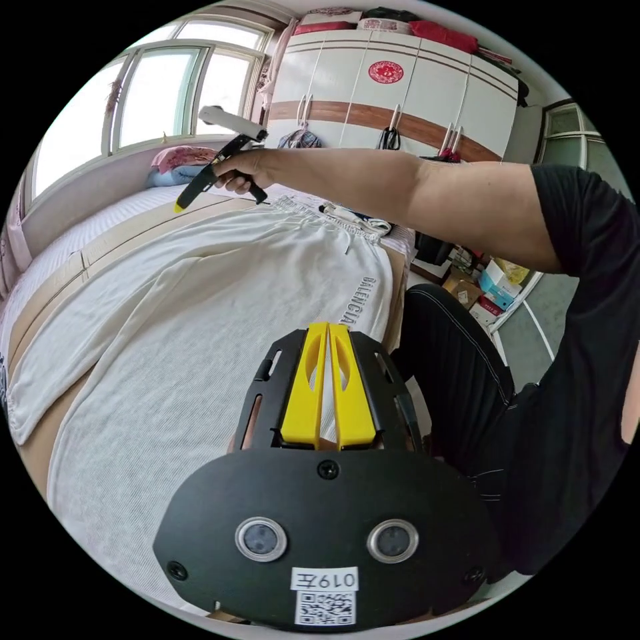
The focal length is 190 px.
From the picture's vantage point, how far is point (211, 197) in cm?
70.8

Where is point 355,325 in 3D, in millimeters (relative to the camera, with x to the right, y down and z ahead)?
(53, 1, 294)

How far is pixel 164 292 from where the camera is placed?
228 mm

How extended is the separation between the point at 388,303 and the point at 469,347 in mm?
207

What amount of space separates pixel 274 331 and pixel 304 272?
0.487 ft

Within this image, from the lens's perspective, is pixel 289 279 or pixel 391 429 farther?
pixel 289 279

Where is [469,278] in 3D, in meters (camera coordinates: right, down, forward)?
(1.839, -0.580, 1.878)

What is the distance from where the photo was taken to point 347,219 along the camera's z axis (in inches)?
28.30

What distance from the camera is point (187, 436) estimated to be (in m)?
0.146

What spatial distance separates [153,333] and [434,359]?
53.2 centimetres

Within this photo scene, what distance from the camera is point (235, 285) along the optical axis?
0.988 feet

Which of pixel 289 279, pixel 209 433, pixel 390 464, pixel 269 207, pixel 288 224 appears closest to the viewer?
pixel 390 464

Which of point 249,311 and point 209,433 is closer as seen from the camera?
point 209,433

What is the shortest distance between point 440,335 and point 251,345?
383mm

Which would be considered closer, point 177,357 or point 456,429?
point 177,357

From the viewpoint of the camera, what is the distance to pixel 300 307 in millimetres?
302

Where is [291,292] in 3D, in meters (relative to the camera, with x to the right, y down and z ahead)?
(-0.053, -0.056, 0.318)

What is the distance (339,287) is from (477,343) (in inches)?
12.56

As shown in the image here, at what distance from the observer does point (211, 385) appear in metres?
0.192

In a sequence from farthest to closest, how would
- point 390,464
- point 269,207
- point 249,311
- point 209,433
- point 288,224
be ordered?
point 269,207 → point 288,224 → point 249,311 → point 209,433 → point 390,464

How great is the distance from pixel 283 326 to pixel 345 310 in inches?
4.21

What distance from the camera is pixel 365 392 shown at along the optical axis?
0.079 metres

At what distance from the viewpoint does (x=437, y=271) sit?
2.092 metres
